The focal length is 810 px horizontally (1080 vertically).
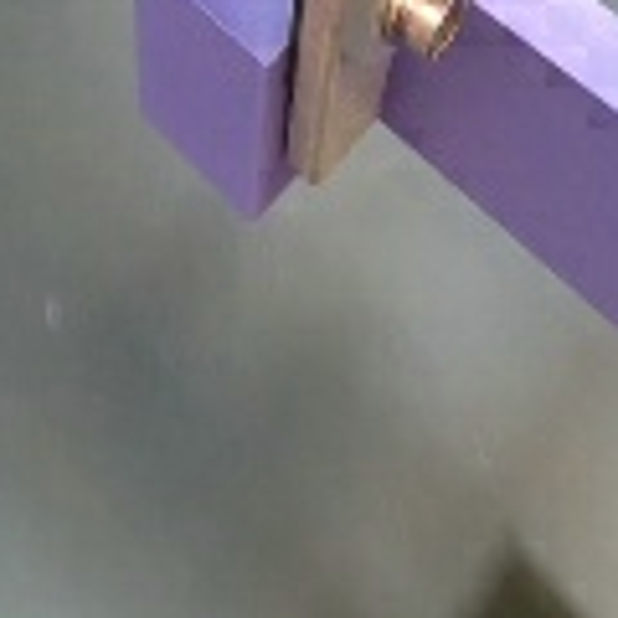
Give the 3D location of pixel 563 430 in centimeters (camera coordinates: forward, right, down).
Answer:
(23.0, 6.8, 2.4)

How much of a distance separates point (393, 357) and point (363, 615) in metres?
0.055

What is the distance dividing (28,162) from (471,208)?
0.138 m

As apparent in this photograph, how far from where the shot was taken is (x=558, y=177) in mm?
150

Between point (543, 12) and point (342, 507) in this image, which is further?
point (342, 507)

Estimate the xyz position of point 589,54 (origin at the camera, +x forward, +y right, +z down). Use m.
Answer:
(0.142, 0.047, -0.033)

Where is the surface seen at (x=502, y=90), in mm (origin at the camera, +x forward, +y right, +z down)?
(149, 34, -30)

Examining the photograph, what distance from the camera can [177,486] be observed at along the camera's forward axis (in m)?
0.205

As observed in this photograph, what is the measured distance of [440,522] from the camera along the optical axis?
0.698 feet

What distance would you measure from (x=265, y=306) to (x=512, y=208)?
0.089 m

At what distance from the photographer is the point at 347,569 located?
0.203 meters

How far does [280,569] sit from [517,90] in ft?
0.338

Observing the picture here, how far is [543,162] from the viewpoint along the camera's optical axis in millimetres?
150

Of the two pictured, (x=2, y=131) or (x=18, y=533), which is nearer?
(x=18, y=533)

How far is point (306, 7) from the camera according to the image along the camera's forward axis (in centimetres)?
12.5

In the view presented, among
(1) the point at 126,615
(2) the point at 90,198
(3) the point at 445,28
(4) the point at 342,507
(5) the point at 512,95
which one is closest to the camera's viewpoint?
(3) the point at 445,28

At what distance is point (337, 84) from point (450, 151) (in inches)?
1.44

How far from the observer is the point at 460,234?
0.831ft

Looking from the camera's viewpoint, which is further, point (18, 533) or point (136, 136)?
point (136, 136)

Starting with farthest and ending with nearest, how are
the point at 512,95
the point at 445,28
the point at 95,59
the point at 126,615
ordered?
the point at 95,59
the point at 126,615
the point at 512,95
the point at 445,28

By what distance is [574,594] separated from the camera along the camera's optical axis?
21.0 cm

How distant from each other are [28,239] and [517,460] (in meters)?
0.143

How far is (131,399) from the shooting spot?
0.212m
